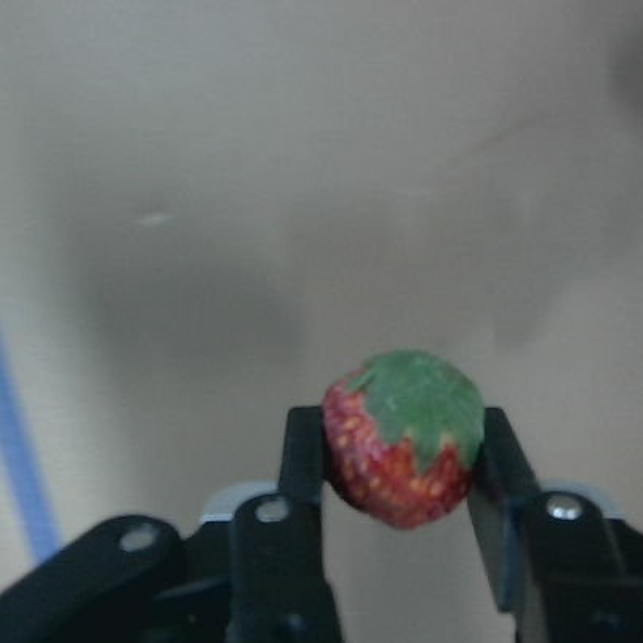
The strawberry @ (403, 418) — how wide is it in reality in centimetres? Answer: Approx. 2.8 cm
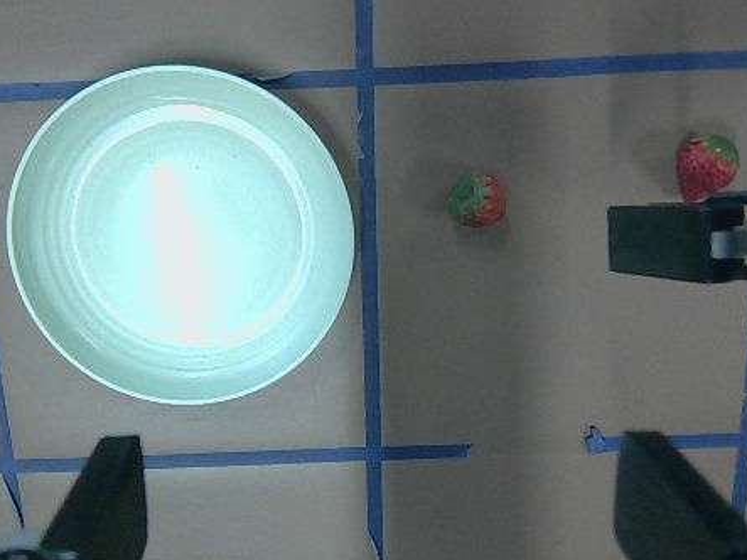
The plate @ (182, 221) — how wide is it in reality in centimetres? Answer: Approx. 19.7 cm
